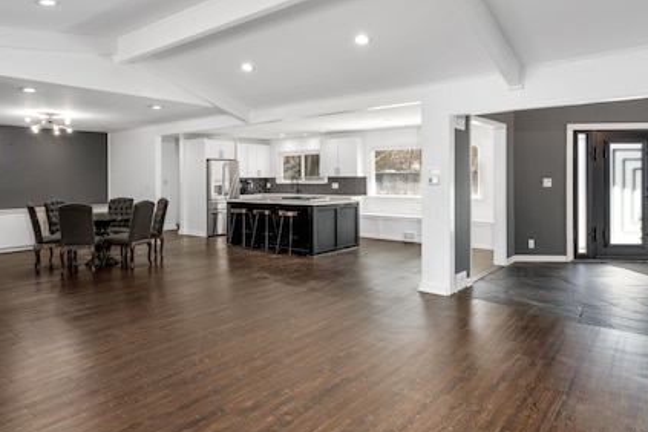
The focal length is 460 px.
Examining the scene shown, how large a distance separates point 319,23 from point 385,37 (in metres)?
0.66

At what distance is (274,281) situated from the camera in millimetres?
6014

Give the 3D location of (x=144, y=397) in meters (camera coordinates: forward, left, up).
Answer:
(2.81, 1.10, -1.10)

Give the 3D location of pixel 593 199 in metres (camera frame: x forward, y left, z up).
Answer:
(7.78, -4.13, 0.28)

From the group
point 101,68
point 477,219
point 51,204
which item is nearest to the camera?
point 101,68

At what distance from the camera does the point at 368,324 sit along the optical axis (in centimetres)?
438

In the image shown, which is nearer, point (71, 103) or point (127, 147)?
point (71, 103)

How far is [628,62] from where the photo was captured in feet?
14.0

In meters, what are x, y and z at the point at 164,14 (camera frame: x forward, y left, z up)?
(4.17, 1.53, 1.93)

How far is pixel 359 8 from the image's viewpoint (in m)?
4.12

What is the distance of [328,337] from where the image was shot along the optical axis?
3984 mm

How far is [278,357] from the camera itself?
11.6 feet

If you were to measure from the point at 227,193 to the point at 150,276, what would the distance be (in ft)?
14.7

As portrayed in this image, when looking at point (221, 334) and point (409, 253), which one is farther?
point (409, 253)

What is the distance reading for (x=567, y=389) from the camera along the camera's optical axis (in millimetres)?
3233

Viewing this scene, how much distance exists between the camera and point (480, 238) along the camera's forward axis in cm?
885

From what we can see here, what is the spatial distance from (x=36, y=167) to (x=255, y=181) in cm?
482

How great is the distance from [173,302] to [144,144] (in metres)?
5.46

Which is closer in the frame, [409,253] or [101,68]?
[101,68]

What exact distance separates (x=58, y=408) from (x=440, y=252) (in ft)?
13.4

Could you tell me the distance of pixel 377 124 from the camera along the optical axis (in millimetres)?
9188

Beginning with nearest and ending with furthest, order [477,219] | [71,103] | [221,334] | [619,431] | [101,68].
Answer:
[619,431] < [221,334] < [101,68] < [71,103] < [477,219]

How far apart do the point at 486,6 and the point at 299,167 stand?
760 centimetres
